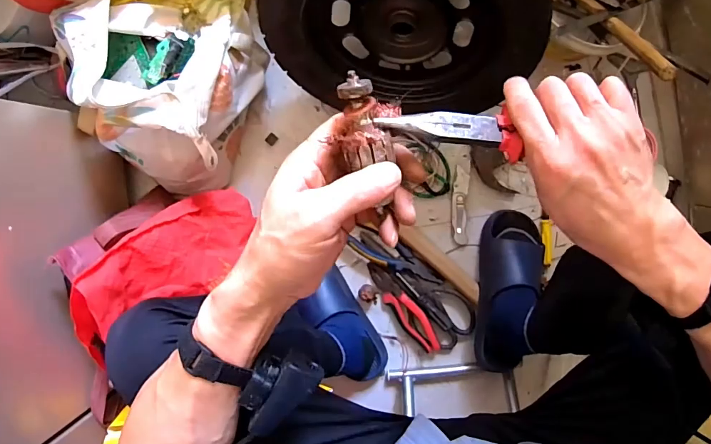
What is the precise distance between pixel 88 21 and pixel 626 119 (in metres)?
0.692

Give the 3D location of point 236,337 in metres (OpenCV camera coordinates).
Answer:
(-0.081, 0.081, 0.289)

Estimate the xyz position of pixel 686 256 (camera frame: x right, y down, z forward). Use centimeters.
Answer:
(22.9, 3.1, 24.0)

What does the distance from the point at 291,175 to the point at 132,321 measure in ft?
0.736

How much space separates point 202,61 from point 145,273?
0.298 meters

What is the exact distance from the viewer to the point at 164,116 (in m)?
0.539

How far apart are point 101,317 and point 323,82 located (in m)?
0.431

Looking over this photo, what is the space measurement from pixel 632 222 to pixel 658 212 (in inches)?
0.93

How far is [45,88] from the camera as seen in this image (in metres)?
0.723

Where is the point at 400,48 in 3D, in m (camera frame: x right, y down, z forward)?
(0.064, -0.236, 0.565)

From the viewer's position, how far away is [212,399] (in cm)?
29.6

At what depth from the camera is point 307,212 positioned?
0.251 metres

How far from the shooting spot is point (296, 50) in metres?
0.574

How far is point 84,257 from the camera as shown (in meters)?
0.488

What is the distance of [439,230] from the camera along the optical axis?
0.749 m

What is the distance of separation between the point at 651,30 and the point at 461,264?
584 millimetres

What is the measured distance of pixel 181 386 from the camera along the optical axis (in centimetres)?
29.2

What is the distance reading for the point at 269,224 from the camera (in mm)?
263
